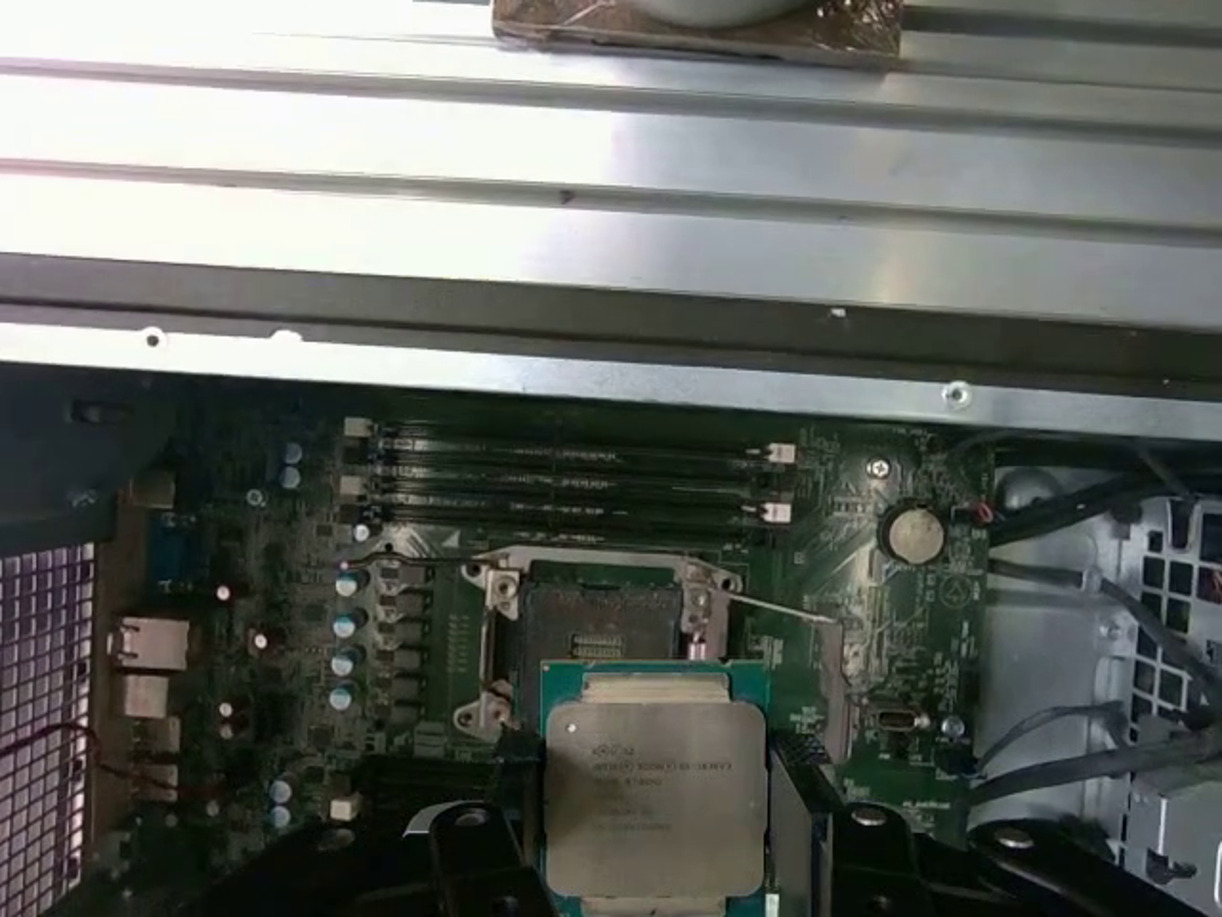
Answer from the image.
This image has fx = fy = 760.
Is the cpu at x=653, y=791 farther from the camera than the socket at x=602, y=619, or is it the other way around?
socket
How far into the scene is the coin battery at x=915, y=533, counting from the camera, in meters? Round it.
0.28
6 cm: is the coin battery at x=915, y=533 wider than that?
Nope
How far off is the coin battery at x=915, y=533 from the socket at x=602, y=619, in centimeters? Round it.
12
